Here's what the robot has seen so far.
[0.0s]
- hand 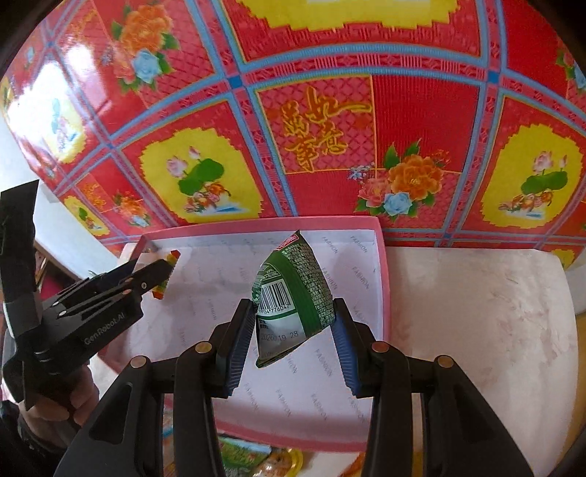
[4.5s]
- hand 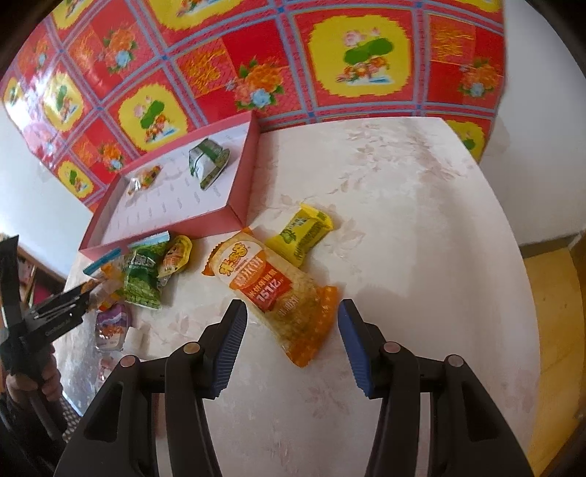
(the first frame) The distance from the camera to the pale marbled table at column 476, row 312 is 13 cm.
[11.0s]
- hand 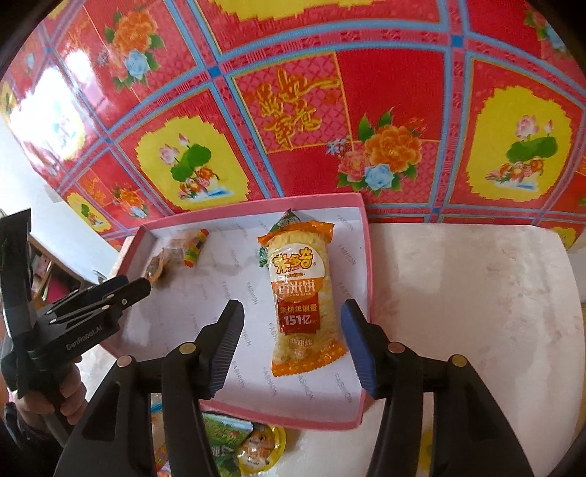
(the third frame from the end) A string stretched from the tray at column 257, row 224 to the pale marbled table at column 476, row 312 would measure 21 cm.
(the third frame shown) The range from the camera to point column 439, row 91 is 9 cm.
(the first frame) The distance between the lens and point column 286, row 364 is 15 cm.
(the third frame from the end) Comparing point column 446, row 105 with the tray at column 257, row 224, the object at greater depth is the tray at column 257, row 224.
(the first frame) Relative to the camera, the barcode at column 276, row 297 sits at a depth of 10 cm.
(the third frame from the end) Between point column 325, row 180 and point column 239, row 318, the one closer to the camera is point column 239, row 318.
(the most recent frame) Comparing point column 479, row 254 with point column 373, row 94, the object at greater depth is point column 479, row 254.
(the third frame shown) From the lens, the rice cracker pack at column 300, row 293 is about 14 cm away.
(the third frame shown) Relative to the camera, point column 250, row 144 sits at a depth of 16 cm.
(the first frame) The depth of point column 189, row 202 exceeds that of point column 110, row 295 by 9 cm.
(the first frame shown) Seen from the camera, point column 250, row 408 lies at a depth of 14 cm.
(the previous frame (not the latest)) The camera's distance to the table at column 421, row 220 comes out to 15 cm.
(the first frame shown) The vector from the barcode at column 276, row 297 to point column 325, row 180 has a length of 9 cm.
